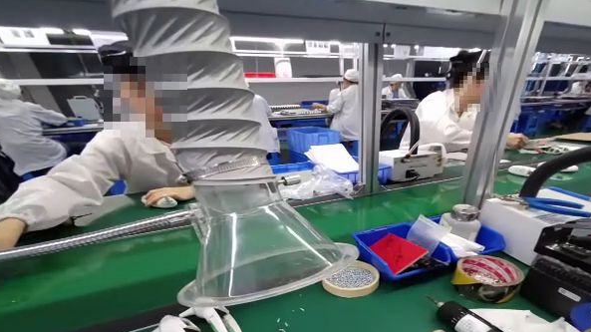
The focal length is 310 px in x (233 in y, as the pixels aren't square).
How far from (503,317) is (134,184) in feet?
3.35

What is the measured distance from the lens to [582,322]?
269 mm

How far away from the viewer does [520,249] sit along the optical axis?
436 mm

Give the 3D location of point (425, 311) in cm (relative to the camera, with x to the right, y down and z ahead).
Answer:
(16.6, 24.4, 33.8)

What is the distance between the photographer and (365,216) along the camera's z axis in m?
0.90

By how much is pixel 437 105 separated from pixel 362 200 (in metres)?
0.78

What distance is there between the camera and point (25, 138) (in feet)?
9.92

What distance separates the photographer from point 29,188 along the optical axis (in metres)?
0.71

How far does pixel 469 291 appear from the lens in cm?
35.6

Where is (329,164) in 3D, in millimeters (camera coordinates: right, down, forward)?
(116, -5, 1070)

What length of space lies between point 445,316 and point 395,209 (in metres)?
0.72

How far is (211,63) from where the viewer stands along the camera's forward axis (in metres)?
0.28

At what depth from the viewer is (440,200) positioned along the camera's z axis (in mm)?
1120

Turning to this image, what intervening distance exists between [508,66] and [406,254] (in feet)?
1.21

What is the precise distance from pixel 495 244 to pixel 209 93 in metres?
0.49

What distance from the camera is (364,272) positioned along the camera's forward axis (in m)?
0.43

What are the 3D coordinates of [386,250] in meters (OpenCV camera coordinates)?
(0.140, 0.169, 0.445)
